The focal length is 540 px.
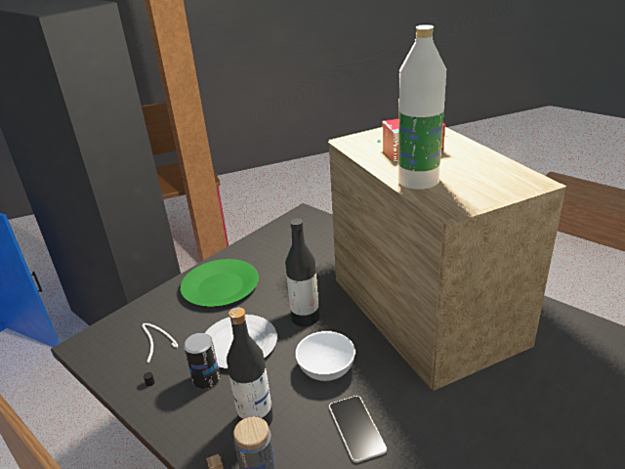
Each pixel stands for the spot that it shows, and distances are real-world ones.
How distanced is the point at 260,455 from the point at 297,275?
0.463 meters

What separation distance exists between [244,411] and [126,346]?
45.6 centimetres

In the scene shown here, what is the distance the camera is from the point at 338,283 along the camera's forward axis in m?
1.590

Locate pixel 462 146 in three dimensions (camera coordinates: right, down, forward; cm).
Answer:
(35.8, -21.1, 129.9)

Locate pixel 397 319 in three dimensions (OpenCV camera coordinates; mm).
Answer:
(202, 200, 1289)

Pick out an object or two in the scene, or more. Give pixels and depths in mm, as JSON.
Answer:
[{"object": "plate", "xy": [219, 282], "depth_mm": 1626}, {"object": "bottle", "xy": [302, 278], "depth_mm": 1358}, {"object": "can", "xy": [202, 361], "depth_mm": 1228}]

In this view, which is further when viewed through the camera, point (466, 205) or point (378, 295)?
point (378, 295)

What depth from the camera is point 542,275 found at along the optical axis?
3.946 feet

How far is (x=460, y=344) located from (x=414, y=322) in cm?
10.8

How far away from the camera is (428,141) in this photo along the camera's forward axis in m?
1.072

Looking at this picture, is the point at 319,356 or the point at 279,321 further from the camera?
the point at 279,321

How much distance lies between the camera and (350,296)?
1535 mm

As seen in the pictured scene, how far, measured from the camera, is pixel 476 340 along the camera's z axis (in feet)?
3.969

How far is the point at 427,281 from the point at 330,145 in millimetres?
453

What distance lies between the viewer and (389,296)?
1299 mm

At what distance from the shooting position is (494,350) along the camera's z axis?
126.0 centimetres

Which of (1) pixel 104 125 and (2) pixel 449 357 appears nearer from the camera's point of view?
(2) pixel 449 357

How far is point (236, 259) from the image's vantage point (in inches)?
68.24
